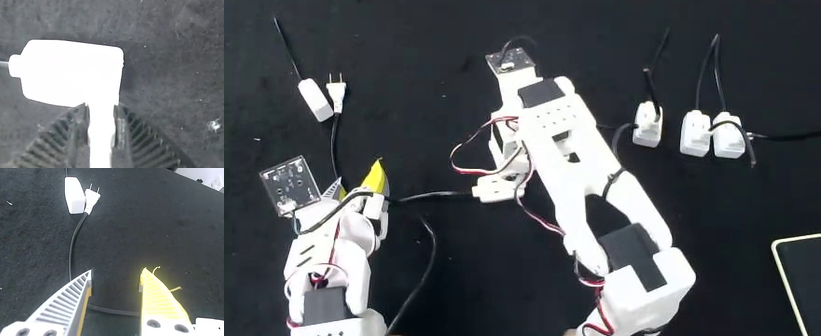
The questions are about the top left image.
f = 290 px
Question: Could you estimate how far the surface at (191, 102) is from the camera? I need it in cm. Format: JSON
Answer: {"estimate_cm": 16.0}

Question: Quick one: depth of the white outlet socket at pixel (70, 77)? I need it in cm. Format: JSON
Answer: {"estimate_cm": 14.1}

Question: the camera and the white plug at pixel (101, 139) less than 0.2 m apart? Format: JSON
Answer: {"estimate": true}

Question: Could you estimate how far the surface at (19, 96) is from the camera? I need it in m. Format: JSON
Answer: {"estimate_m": 0.166}

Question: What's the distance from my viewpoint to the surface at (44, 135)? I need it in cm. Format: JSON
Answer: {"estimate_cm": 10.6}

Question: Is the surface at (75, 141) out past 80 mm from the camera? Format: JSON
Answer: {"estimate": true}

